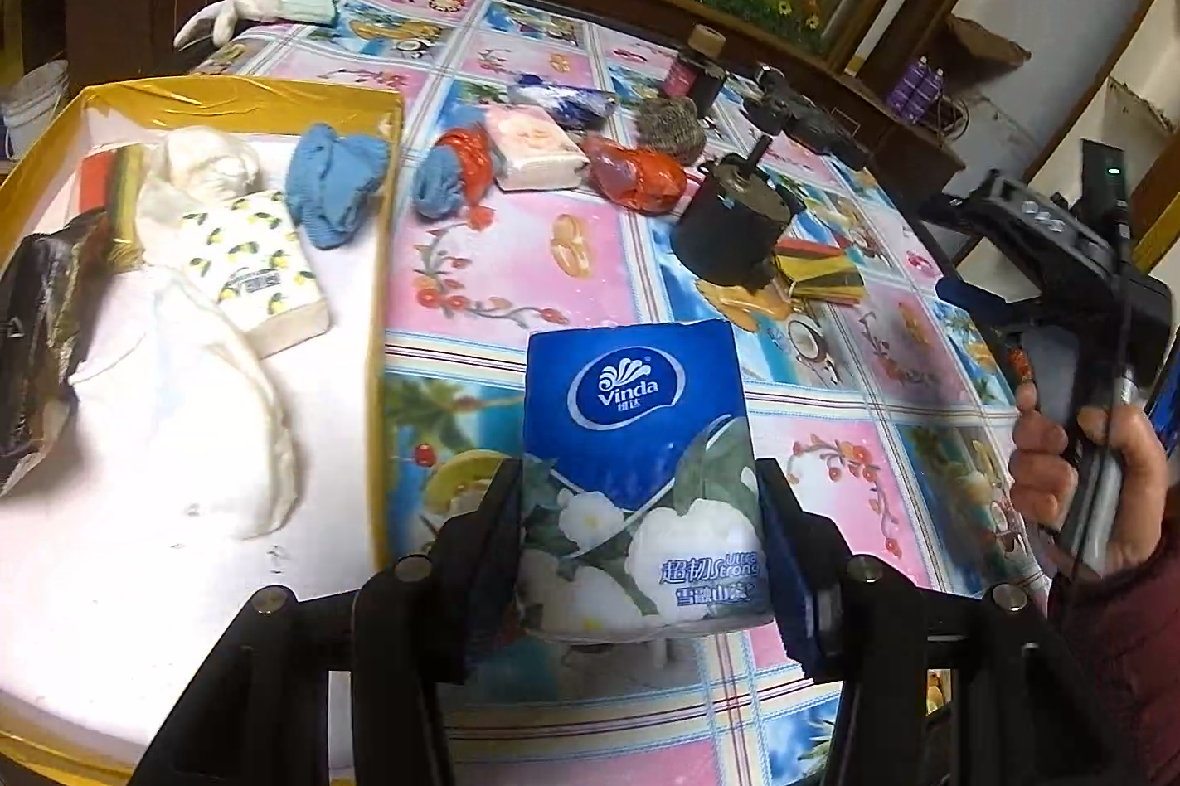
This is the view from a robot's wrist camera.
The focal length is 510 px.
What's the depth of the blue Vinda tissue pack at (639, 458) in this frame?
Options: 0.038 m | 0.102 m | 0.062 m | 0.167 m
0.102 m
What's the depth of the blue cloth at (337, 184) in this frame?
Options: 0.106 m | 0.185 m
0.185 m
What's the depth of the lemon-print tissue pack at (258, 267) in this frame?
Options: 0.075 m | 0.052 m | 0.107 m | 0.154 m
0.154 m
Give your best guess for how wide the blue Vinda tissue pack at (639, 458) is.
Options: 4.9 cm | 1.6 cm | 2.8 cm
4.9 cm
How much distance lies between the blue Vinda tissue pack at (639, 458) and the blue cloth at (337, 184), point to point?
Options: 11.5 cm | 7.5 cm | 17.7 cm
17.7 cm
